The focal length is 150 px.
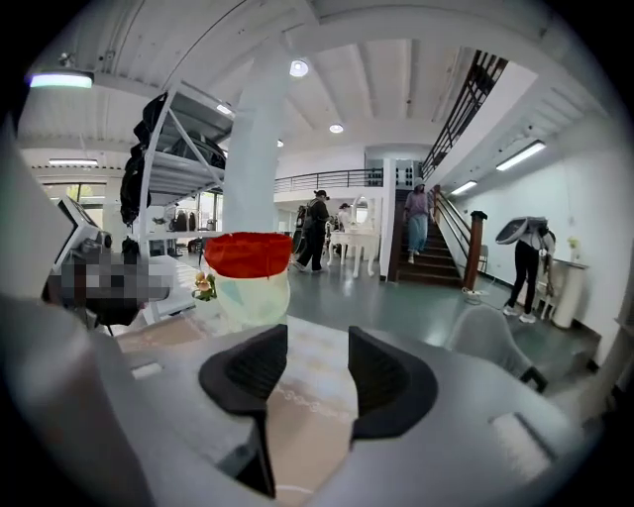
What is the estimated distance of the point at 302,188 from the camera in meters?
6.229

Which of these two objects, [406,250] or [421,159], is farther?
[421,159]

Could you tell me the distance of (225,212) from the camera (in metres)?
0.796

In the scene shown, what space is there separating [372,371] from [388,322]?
155.2 centimetres

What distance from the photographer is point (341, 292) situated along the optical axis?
1986 millimetres

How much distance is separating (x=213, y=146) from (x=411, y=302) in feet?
8.160

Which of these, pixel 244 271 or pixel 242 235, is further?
pixel 242 235

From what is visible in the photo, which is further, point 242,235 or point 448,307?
point 448,307

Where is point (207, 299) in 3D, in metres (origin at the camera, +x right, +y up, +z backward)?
(-0.344, -0.142, -0.388)

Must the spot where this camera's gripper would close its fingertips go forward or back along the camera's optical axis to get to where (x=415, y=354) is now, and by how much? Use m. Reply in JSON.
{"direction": "back", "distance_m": 0.052}

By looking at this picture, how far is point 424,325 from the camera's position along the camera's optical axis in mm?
1229

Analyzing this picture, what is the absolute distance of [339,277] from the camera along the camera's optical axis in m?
2.559

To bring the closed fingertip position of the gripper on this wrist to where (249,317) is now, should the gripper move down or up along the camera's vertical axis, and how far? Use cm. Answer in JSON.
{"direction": "down", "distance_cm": 8.3}

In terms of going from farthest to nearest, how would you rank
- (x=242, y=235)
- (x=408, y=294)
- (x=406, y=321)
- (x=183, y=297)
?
(x=408, y=294) → (x=406, y=321) → (x=183, y=297) → (x=242, y=235)

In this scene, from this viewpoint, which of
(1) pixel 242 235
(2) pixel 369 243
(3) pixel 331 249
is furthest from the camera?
(3) pixel 331 249

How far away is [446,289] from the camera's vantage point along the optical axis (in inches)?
78.36

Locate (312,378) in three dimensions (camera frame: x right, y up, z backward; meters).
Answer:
(-0.014, -0.252, -0.249)

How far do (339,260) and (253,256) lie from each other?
3555 mm

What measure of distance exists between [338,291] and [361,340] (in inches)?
79.25

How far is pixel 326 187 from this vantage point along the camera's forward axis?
5.940 m

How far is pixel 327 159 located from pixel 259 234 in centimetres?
663.3

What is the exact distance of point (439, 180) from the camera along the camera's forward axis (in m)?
3.065

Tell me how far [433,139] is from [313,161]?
481.3 cm

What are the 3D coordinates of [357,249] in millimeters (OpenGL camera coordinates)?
(649, 72, -2537)

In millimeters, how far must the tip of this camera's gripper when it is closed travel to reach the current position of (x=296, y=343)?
308

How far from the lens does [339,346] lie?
1.143ft

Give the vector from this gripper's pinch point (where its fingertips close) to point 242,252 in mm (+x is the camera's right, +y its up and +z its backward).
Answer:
(-142, 55, -164)
